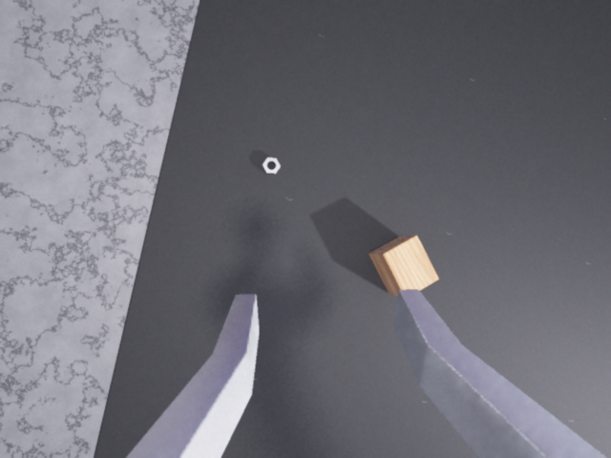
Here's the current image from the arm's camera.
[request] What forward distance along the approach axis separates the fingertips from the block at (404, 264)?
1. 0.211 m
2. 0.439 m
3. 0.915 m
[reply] 1. 0.211 m
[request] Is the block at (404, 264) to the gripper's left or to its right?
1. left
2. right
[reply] 2. right
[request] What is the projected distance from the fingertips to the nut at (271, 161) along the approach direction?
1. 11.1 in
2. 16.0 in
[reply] 1. 11.1 in
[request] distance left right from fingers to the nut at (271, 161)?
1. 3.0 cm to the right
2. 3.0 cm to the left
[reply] 2. 3.0 cm to the left
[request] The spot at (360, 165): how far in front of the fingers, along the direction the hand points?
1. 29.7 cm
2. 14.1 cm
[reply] 1. 29.7 cm
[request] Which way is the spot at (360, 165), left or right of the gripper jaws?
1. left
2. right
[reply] 2. right
